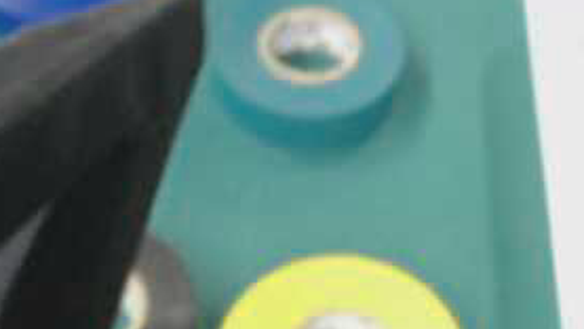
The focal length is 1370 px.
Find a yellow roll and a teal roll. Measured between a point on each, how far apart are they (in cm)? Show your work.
Yellow roll: pixel (336, 302), depth ≈ 42.2 cm
Teal roll: pixel (313, 55), depth ≈ 52.0 cm
Gap in the image plane ≈ 7.2 cm
Depth gap = 52.0 - 42.2 = 9.8 cm
Distance = √(gap in the image plane² + depth gap²) = √(7.2² + 9.8²) = 12.2 cm
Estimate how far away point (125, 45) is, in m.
0.128
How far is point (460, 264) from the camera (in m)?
0.461
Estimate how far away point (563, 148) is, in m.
0.452
